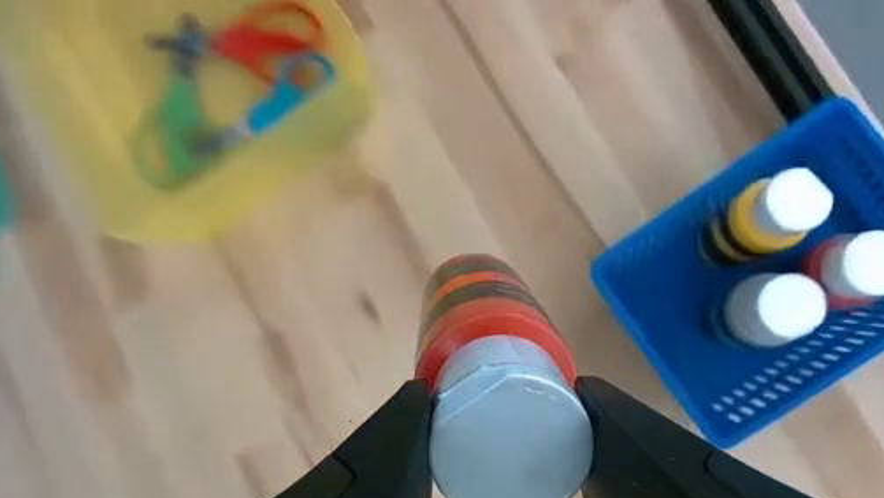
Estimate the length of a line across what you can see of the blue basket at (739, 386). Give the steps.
Real size ≈ 11.2 cm
Edges: (723, 173), (855, 366)
Size in the image = √((855 − 723)² + (366 − 173)²) = 234 px
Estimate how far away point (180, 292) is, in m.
0.394
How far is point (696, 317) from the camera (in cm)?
33.6
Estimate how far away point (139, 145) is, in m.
0.404
